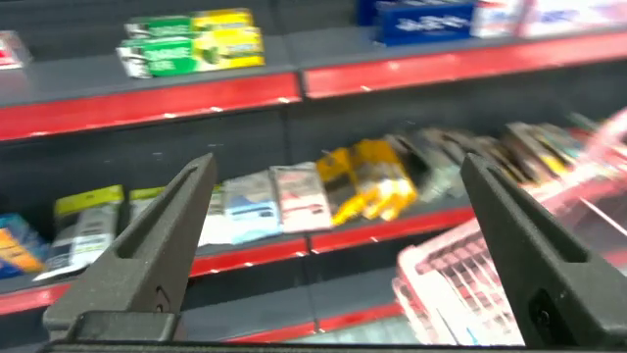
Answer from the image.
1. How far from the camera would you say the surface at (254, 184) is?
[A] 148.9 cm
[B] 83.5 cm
B
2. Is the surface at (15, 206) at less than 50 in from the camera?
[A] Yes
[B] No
A
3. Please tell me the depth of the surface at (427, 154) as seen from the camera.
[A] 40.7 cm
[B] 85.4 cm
B
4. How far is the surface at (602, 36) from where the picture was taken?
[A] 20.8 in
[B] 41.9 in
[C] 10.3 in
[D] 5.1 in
A
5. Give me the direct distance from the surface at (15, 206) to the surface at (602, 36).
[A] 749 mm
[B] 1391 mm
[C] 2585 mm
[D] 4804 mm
B
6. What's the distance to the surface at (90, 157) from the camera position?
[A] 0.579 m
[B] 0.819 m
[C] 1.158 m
B
